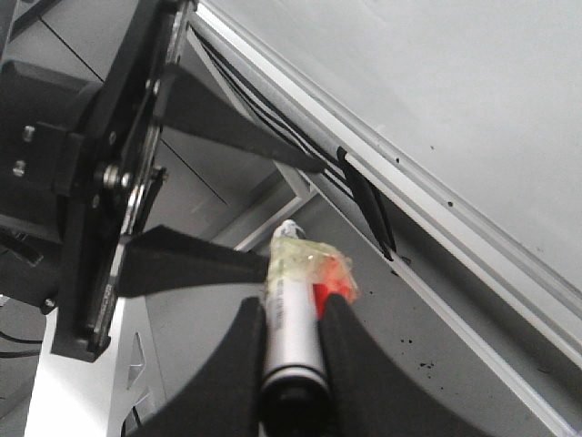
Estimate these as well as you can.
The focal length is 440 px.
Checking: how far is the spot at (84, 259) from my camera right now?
0.172 m or so.
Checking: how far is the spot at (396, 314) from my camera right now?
1.110 m or so.
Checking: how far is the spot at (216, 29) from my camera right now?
0.538 m or so.
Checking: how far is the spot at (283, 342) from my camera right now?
0.093 m or so.
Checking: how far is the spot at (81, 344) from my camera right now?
0.194 m or so.
